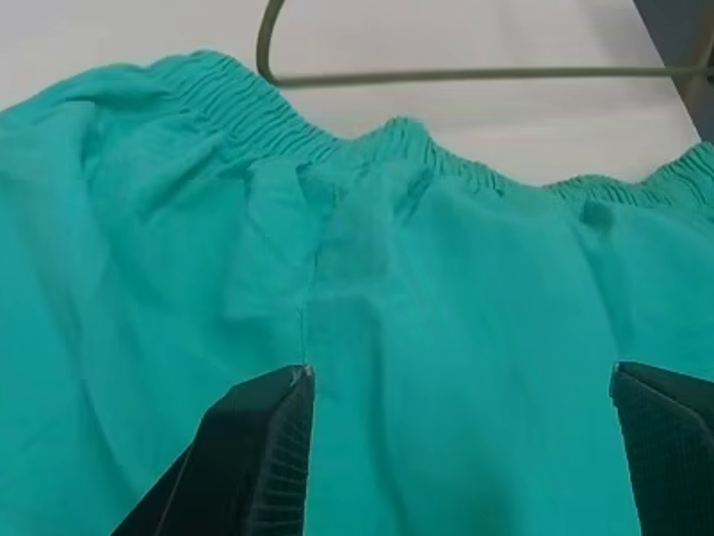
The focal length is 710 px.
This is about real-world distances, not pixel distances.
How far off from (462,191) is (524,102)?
0.124 metres

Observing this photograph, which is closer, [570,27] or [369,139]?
[369,139]

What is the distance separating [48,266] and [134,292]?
0.023 m

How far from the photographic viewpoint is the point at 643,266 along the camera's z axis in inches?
7.75

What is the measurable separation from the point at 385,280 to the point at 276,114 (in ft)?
0.297

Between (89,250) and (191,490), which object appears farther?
(89,250)

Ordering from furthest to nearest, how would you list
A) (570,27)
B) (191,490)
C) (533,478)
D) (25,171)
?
(570,27) → (25,171) → (533,478) → (191,490)

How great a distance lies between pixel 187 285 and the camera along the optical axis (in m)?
0.197

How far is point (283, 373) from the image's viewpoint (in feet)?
0.328

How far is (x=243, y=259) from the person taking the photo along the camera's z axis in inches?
7.92

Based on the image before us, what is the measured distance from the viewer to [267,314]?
0.618 ft

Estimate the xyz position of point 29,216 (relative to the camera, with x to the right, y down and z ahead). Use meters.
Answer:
(-0.089, -0.014, 0.199)

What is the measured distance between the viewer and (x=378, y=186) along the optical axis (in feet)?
0.674

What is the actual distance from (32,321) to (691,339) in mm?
175

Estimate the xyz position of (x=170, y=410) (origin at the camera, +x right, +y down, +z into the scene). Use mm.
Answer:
(-45, 34, 170)

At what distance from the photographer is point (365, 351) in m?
0.169

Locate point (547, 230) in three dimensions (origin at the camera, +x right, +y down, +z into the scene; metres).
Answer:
(0.053, -0.010, 0.195)

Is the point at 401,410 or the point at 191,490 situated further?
the point at 401,410

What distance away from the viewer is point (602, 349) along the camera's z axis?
17.3cm

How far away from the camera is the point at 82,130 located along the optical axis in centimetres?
21.6

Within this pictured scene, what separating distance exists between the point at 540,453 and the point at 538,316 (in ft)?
0.128

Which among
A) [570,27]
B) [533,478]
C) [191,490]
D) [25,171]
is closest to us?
[191,490]

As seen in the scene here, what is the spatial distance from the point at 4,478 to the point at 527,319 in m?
0.128
